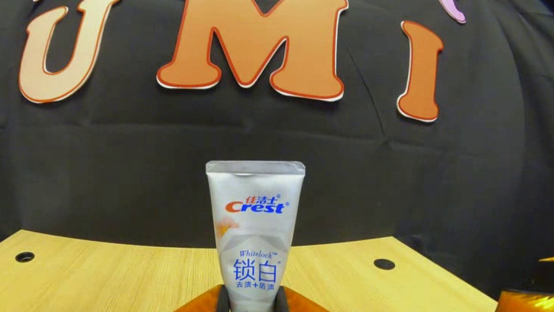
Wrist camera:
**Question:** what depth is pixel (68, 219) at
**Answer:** Roughly 409 millimetres from the viewpoint.

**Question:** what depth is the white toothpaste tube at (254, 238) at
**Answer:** Roughly 105 millimetres from the viewpoint.

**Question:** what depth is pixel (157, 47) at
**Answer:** Roughly 400 millimetres from the viewpoint.

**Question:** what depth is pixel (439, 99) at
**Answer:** Roughly 568 millimetres from the viewpoint.

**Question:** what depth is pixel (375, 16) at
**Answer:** Roughly 481 millimetres from the viewpoint.

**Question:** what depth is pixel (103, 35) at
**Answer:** Roughly 361 millimetres from the viewpoint.

